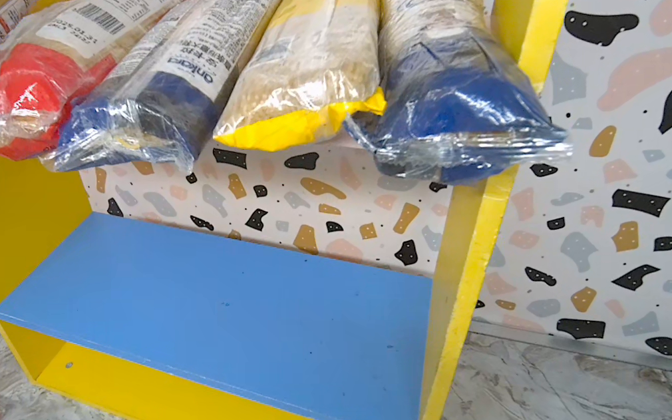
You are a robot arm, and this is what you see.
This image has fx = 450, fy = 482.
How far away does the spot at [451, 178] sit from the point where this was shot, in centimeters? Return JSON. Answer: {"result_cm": 20.3}
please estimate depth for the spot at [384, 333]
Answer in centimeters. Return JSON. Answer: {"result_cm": 48.0}
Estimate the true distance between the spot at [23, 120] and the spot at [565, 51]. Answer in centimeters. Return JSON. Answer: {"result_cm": 50.2}
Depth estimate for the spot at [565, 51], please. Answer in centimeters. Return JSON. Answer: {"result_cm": 51.6}
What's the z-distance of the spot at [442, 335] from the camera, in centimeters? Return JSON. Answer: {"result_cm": 34.2}
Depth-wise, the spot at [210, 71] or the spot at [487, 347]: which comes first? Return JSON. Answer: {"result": "spot at [210, 71]"}
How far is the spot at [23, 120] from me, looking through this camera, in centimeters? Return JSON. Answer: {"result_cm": 21.1}
